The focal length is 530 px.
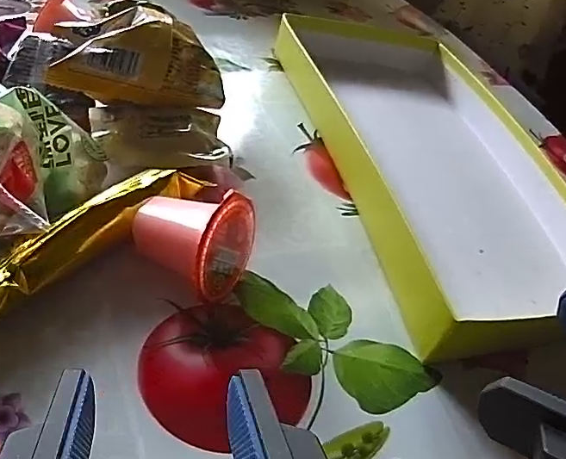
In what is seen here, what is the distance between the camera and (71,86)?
0.816ft

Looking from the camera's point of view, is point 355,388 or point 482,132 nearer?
point 355,388

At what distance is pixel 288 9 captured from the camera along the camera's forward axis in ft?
1.629

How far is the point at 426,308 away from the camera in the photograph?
0.743ft

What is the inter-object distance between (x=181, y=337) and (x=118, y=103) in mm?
139

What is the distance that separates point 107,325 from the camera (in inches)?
7.89

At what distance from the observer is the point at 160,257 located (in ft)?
0.699

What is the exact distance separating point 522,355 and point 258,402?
20.0 centimetres

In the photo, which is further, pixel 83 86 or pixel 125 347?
pixel 83 86

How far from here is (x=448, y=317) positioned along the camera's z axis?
0.212 meters

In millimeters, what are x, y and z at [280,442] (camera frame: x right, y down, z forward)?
(1, 39, 92)

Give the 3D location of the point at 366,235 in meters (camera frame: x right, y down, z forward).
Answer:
(0.045, 0.003, 0.282)

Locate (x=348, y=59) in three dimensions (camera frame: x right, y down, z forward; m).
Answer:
(0.058, -0.139, 0.423)

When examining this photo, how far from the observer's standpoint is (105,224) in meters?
0.214

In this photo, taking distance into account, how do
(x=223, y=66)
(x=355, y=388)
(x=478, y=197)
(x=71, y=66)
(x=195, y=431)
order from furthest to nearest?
1. (x=223, y=66)
2. (x=478, y=197)
3. (x=71, y=66)
4. (x=355, y=388)
5. (x=195, y=431)

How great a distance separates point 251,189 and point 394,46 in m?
0.230

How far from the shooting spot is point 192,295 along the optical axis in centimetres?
22.3

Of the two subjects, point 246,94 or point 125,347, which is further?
point 246,94

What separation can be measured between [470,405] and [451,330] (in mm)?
42

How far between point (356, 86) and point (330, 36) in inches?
1.93

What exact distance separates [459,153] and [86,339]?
288 millimetres

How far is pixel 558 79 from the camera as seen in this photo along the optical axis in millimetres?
1029

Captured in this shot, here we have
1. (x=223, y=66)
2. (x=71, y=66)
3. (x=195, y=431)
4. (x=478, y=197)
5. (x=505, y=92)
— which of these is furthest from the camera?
(x=505, y=92)
